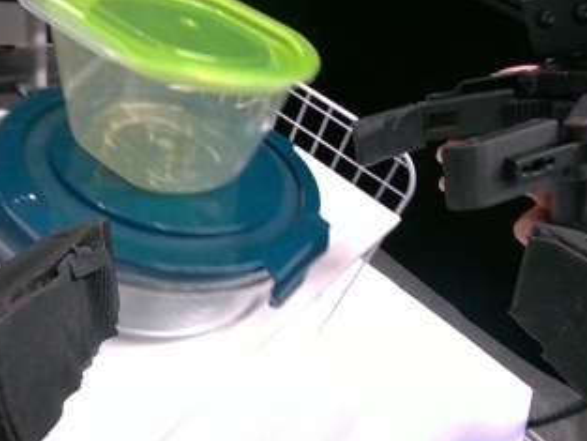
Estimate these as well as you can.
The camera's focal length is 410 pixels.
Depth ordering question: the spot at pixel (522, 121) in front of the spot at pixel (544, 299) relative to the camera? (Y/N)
N.
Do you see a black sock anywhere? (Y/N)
N.
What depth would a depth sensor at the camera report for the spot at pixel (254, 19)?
19.3 cm.
